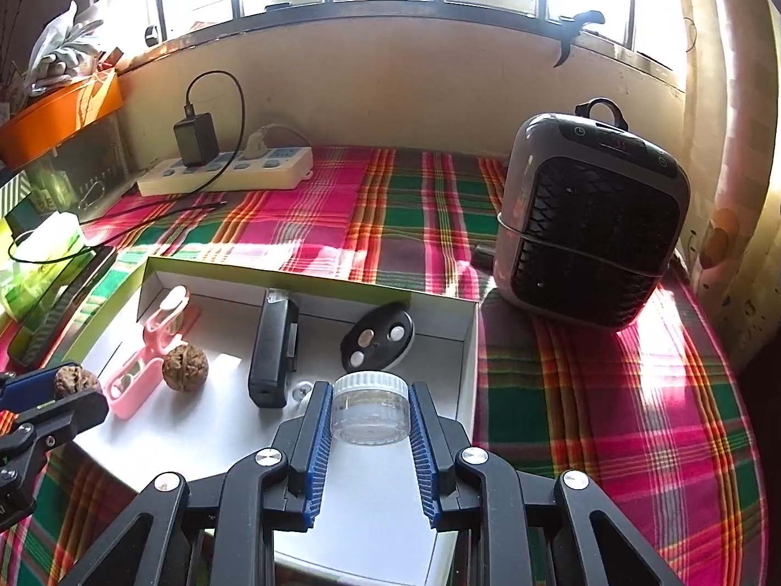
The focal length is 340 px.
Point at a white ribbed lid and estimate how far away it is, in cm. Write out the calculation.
Position in the image: (358, 381)
Edge pixels: (335, 383), (407, 385)
Size in the image = sqrt((407 - 335)**2 + (385 - 383)**2) = 72 px
Real size ~ 2.4 cm
Depth = focal length * real size / size in the image = 340 * 2.4 / 72 = 11.3 cm
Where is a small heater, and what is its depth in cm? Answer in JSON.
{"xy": [596, 202], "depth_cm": 14.3}
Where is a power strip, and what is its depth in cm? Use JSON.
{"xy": [285, 167], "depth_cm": 34.4}
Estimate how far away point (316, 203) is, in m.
0.33
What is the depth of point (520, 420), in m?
0.17
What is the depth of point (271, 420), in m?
0.17
